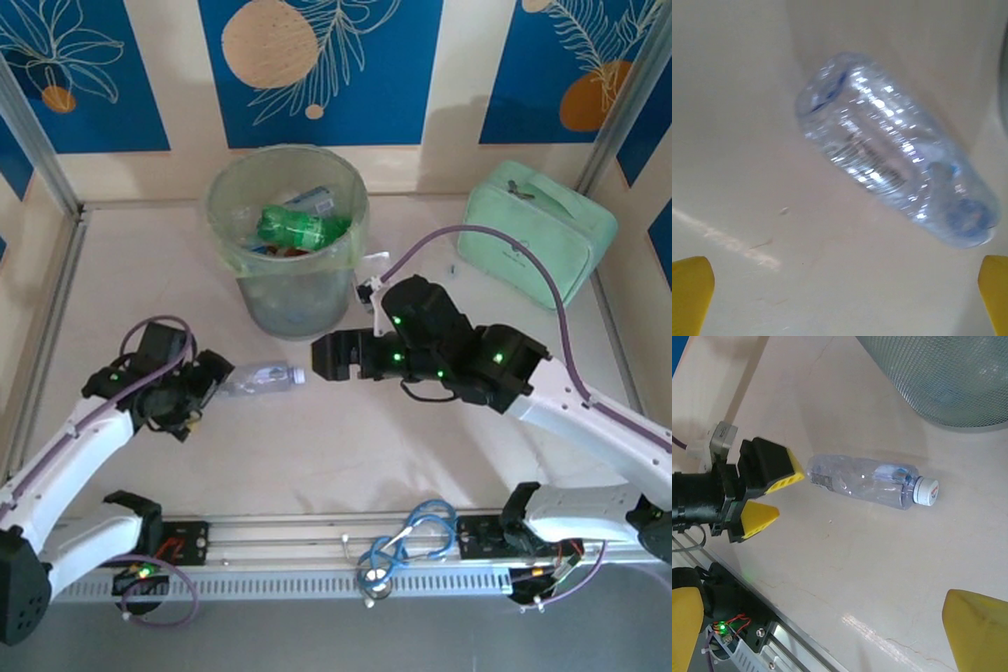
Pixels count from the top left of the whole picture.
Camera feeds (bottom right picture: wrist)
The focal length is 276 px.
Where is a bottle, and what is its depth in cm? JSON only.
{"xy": [869, 479], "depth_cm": 34.9}
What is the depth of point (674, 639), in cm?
7.9
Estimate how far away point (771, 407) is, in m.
0.570
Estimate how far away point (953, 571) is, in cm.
30.9
